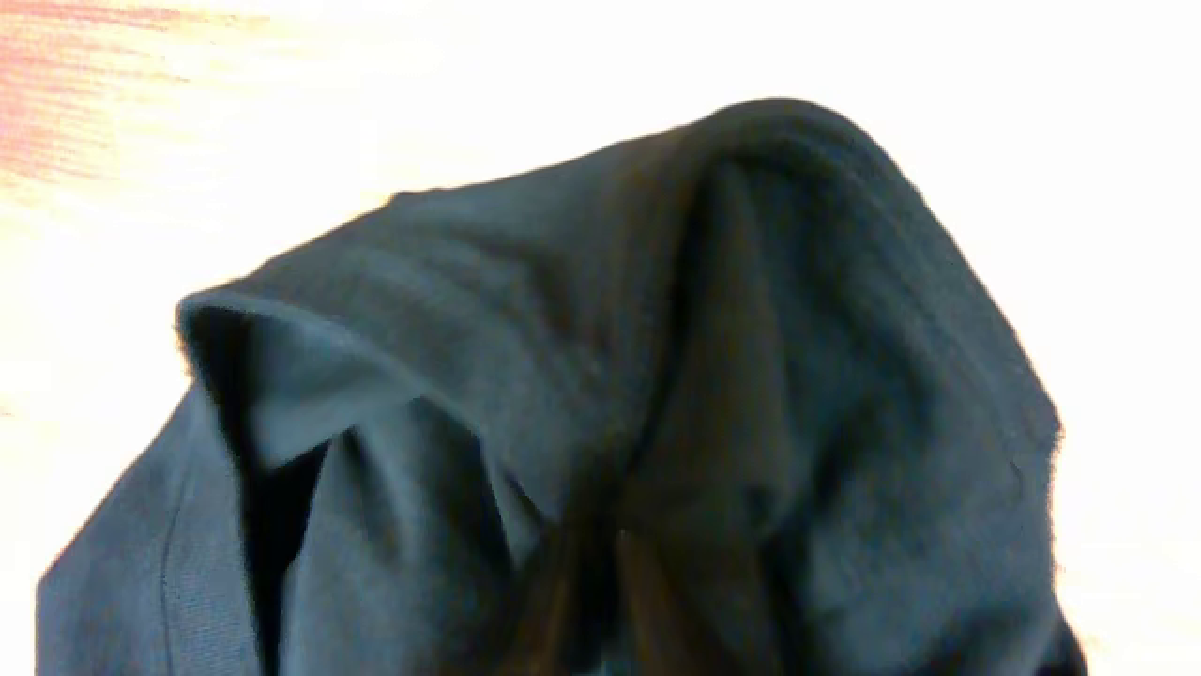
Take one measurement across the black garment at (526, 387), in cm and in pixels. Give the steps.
Real size ≈ 19.6 cm
Edge pixels: (194, 387), (1040, 387)
Size in pixels = 1040 − 194 = 846 px
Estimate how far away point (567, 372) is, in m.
0.117
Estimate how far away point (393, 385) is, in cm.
13.1
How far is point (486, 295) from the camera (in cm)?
12.6
